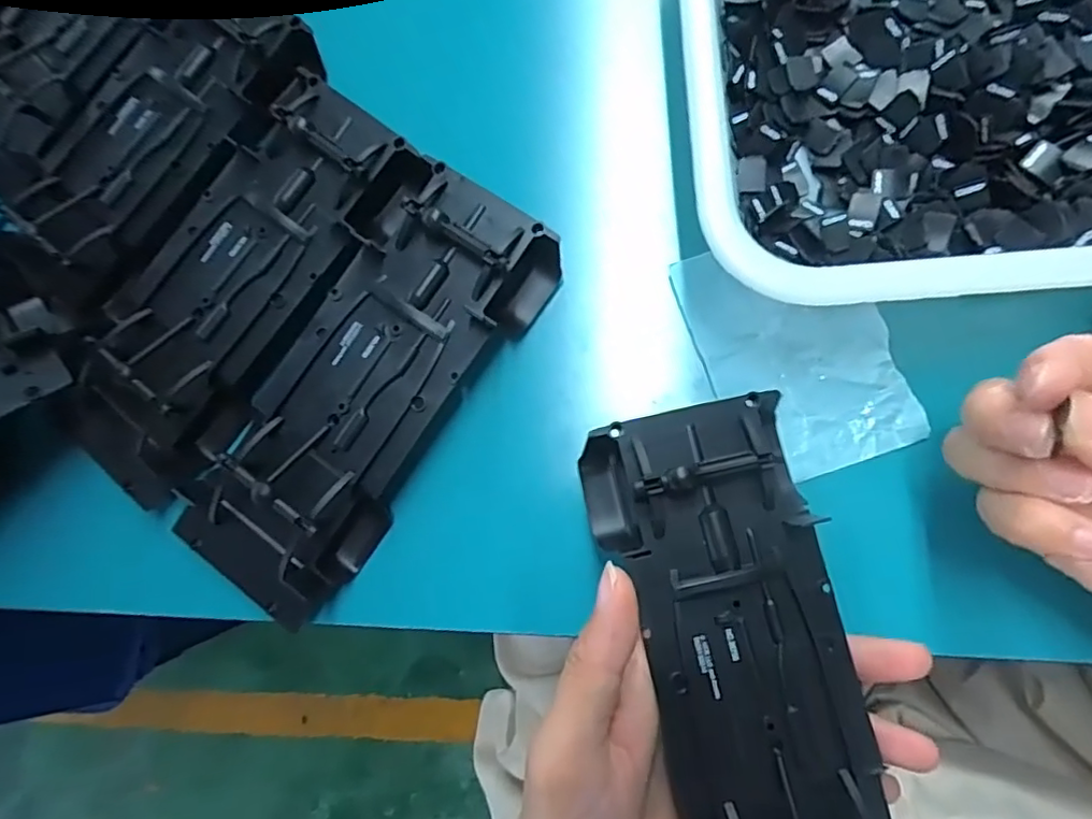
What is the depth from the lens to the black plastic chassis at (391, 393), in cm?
25.9
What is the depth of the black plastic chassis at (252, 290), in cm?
27.2
